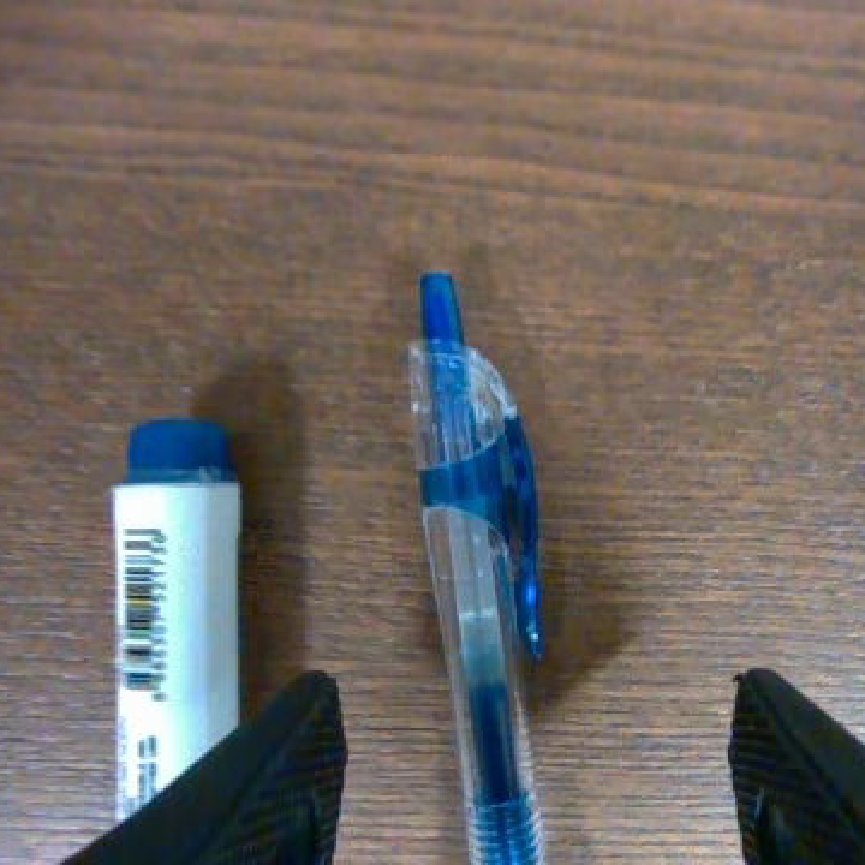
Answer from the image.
the blue pen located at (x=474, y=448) gripper-relative location: Left 0.4 inches, up 0.9 inches and forward 1.0 inches
